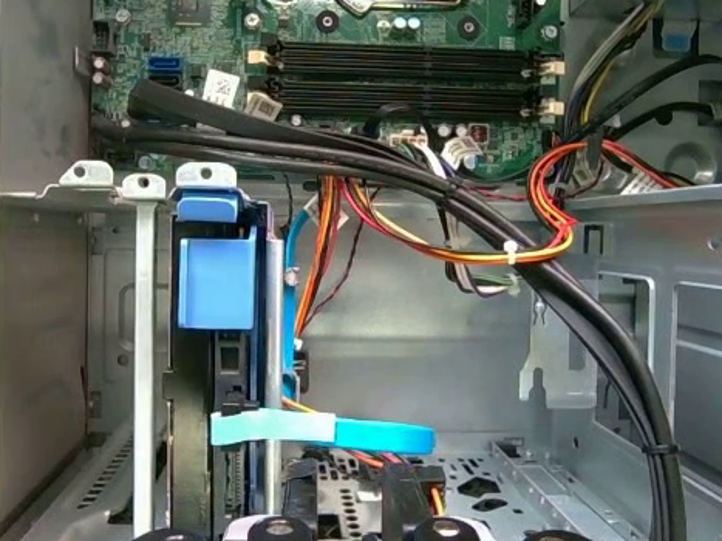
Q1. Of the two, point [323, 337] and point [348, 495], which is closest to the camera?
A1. Point [348, 495].

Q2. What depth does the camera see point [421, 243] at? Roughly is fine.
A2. Approx. 248 millimeters.

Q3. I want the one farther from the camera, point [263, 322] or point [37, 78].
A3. Point [37, 78].

